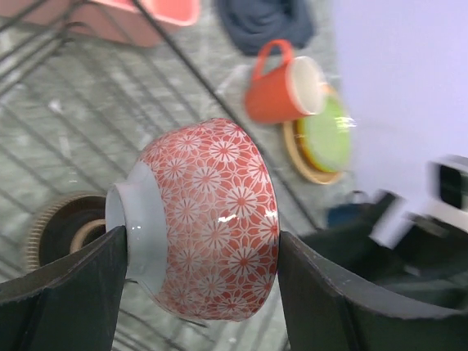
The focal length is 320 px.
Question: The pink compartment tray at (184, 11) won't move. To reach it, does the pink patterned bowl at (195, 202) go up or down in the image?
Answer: up

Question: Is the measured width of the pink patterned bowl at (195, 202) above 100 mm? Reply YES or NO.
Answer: NO

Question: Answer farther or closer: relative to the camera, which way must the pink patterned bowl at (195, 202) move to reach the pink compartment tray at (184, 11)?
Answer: farther

